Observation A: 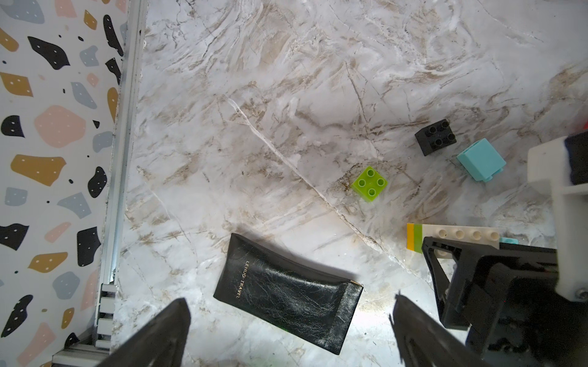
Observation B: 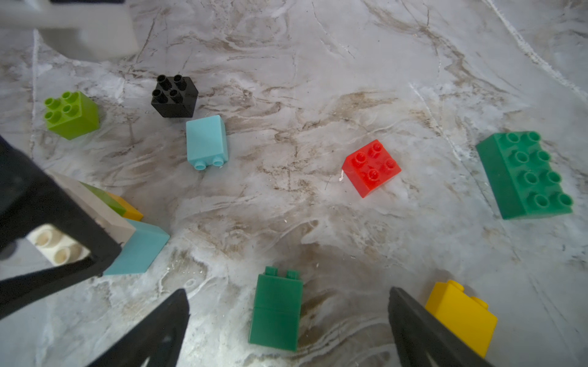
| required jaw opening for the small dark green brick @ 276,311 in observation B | 3.1 centimetres |
